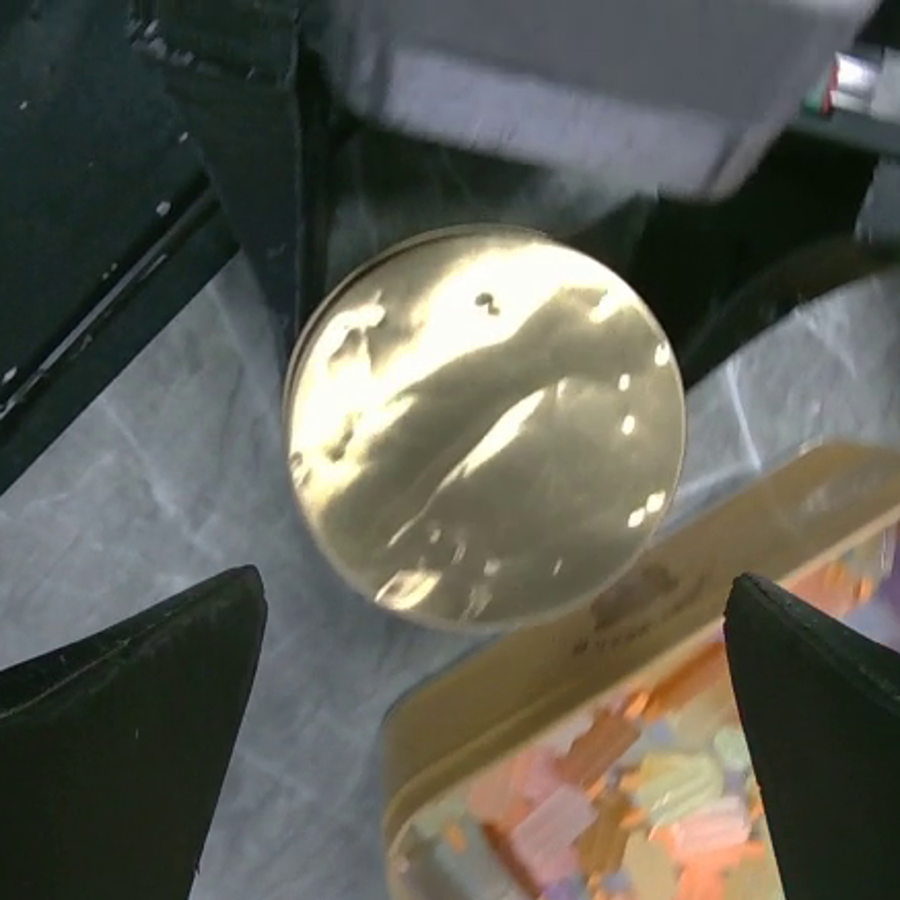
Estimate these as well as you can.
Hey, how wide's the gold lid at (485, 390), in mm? 80
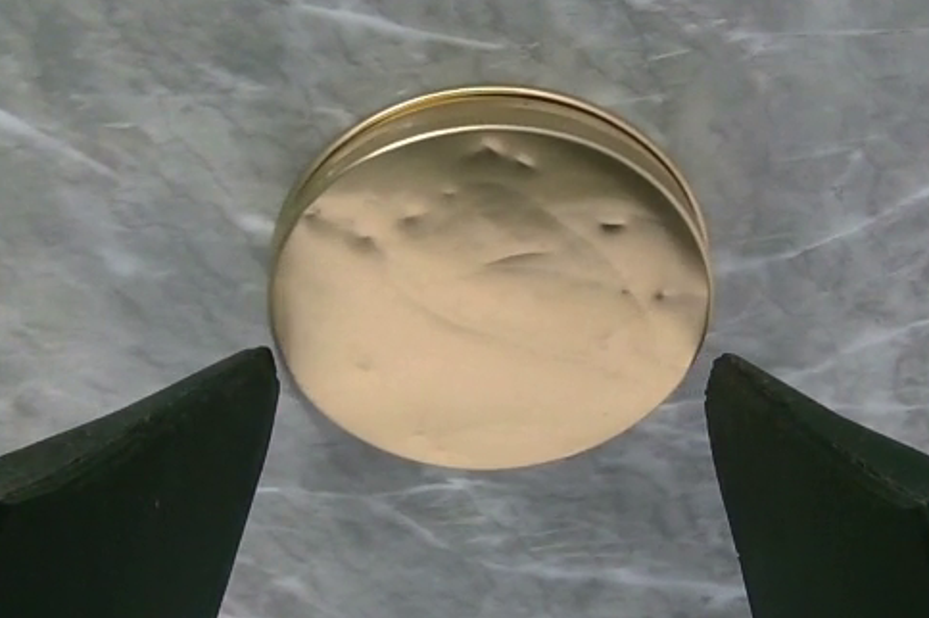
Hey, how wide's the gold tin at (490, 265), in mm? 78
